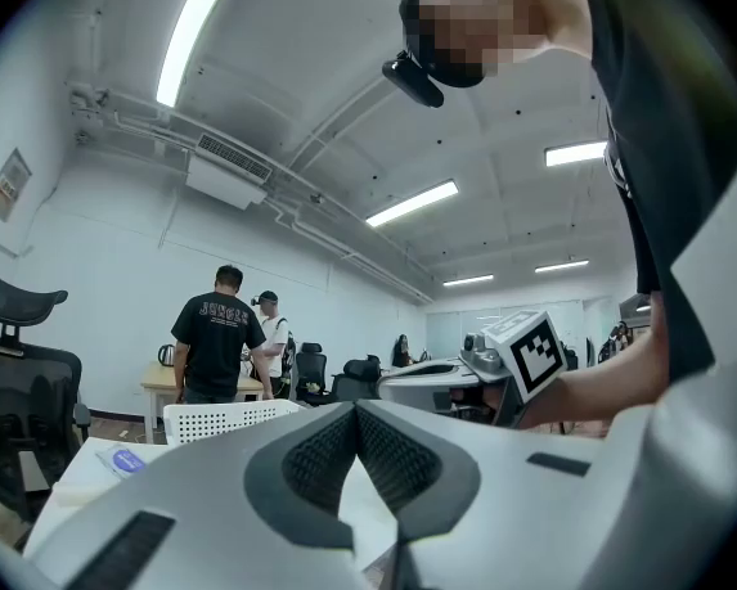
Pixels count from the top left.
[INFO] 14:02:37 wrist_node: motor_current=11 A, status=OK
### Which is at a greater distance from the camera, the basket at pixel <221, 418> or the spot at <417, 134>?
spot at <417, 134>

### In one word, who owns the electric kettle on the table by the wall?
Unknown

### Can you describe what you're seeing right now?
I see a white-walled room with office chairs and tables, a few people working in it, and gripper jaws close to the camera.

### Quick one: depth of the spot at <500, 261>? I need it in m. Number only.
5.15

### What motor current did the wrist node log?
11 A

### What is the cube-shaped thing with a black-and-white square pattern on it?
It's a cube with a fiducial marker, attached to a hand-held device.

